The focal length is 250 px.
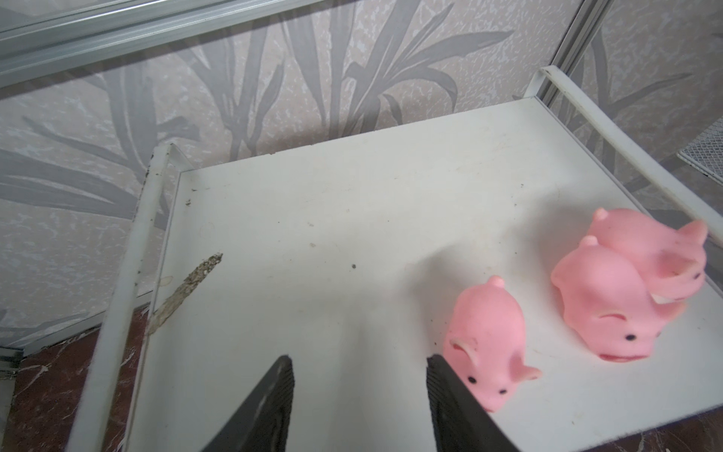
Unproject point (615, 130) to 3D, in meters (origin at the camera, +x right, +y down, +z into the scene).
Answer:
(0.158, -0.055, 0.156)

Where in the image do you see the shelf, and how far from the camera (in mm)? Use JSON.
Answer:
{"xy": [352, 234], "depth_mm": 157}

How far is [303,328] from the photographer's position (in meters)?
0.131

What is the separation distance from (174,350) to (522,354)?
0.530 ft

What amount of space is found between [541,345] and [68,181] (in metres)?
0.515

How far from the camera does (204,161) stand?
1.258 ft

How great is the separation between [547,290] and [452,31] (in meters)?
0.418

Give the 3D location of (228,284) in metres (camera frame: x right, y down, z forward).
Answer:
(-0.076, 0.032, 0.146)

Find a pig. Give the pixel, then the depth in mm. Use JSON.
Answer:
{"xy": [487, 340], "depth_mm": 99}

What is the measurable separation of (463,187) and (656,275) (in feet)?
0.314

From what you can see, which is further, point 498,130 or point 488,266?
point 498,130

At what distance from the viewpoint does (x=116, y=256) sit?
43.7 cm

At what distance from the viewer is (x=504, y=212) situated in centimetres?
15.7

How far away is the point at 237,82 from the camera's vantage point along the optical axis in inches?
12.82

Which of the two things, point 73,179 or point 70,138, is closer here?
point 70,138

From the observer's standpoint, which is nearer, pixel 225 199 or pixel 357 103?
pixel 225 199

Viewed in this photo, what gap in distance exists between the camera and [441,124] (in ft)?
0.663

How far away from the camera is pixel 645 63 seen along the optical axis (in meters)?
0.431

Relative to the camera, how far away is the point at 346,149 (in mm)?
194
